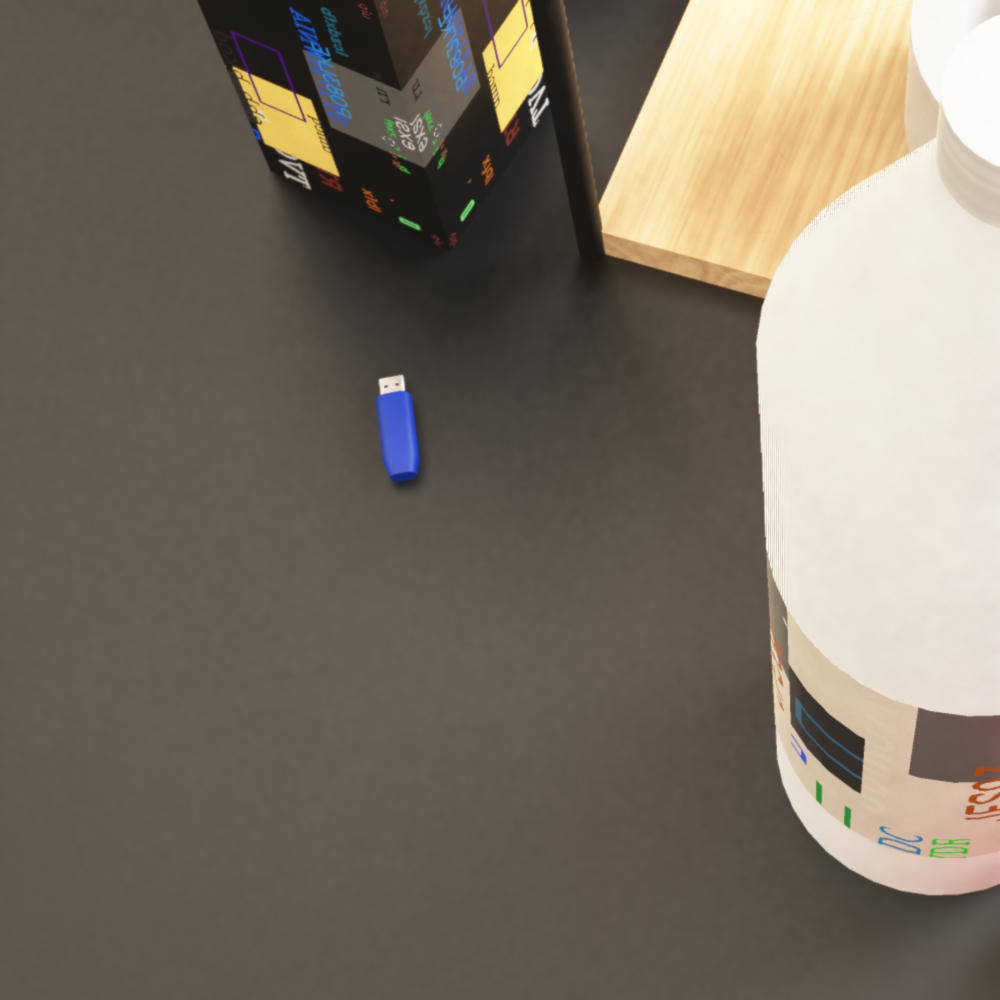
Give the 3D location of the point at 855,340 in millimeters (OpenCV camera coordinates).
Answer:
(60, -27, 339)

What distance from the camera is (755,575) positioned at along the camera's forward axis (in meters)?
0.603

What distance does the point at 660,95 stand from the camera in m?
0.664

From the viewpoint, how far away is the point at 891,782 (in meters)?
0.472

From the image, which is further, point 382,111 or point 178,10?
point 178,10

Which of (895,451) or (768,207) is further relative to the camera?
(768,207)

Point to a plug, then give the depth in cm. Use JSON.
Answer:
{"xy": [397, 429], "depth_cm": 63.1}

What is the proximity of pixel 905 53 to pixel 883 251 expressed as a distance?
350mm

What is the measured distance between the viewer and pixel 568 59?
1.843 feet

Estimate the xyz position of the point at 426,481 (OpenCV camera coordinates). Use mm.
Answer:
(-23, -6, 631)

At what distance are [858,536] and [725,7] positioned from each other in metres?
0.361

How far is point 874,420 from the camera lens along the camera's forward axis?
0.341 m

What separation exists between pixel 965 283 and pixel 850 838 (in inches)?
9.89

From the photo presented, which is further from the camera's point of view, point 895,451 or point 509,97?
point 509,97

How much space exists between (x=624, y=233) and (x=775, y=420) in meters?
0.289

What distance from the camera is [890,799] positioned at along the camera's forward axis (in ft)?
1.589

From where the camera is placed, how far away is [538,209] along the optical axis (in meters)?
0.668

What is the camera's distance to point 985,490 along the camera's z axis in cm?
33.7
